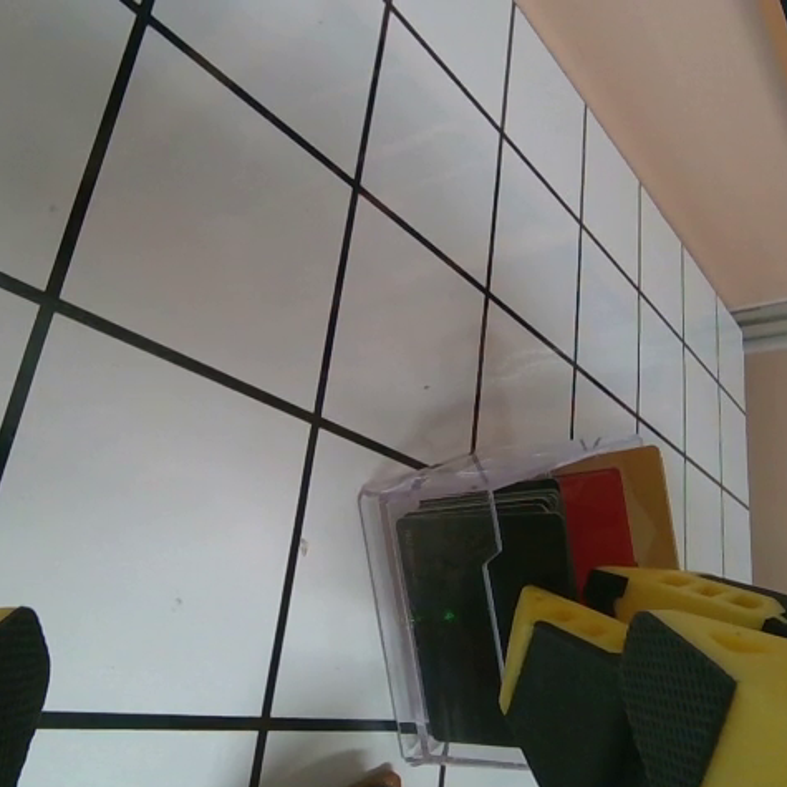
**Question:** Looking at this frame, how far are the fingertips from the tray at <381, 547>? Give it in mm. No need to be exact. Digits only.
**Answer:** 160

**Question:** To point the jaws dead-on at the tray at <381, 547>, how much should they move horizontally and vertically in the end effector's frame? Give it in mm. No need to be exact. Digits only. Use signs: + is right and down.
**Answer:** 20, 89

